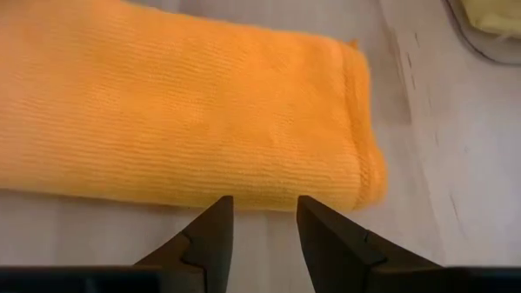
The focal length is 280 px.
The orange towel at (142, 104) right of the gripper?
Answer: no
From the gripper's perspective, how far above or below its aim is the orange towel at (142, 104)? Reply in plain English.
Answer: A correction of 3.5cm up.
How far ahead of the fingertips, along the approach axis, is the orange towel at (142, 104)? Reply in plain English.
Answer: Approximately 2.1cm.
